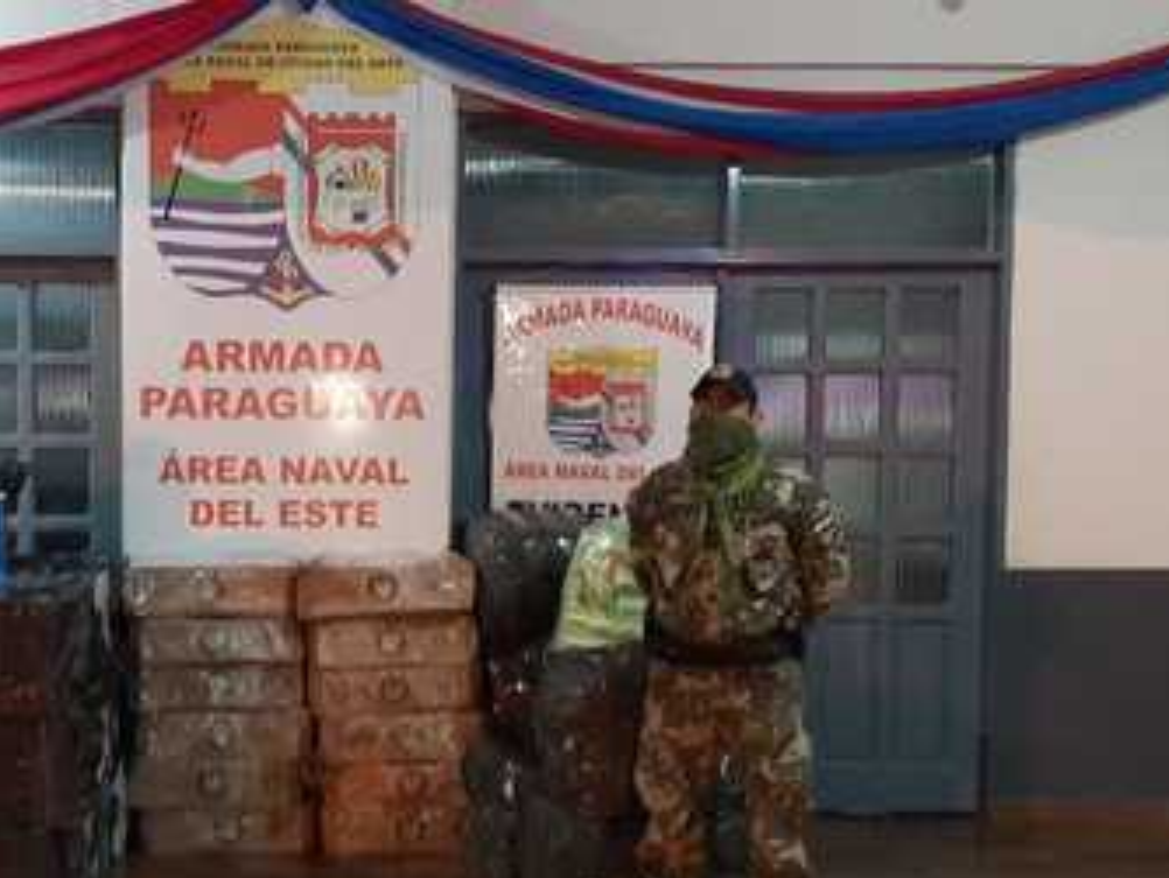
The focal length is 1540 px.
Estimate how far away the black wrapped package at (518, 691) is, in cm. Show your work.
Opposite edges: (527, 646), (519, 749)
Real span ≈ 32.1 cm
Span in the image = √((527 − 519)² + (749 − 646)²) = 103 px
Distance = focal length × real span / span in the image = 1540 × 32.1 / 103 = 479.9 cm
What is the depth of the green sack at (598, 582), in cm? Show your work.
Opposite edges: (612, 516), (596, 649)
Real span ≈ 39.8 cm
Span in the image = √((612 − 596)² + (649 − 516)²) = 134 px
Distance = focal length × real span / span in the image = 1540 × 39.8 / 134 = 457.4 cm
